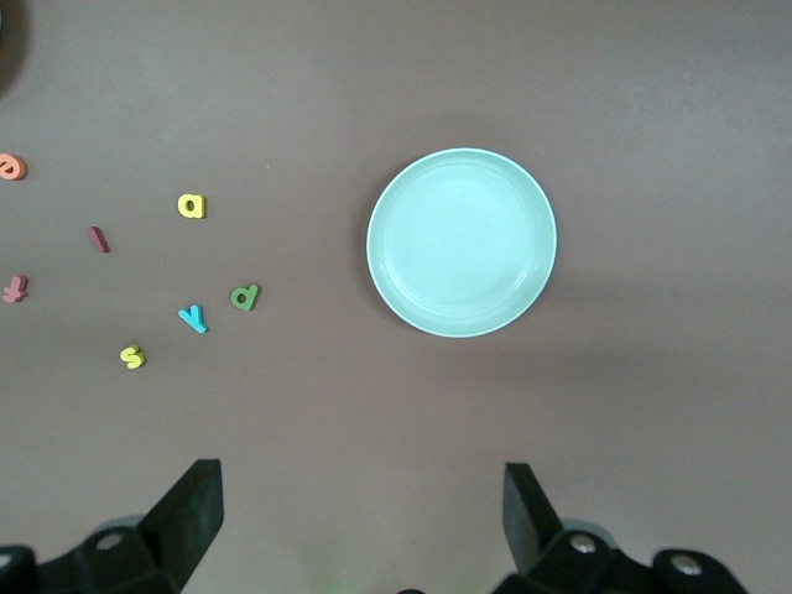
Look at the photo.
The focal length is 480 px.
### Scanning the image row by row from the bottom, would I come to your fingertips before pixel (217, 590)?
No.

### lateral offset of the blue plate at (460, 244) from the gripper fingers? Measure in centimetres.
8.1 centimetres right.

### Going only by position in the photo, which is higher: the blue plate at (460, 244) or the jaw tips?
The blue plate at (460, 244).

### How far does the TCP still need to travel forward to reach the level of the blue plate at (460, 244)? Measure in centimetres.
Approximately 36.7 centimetres.

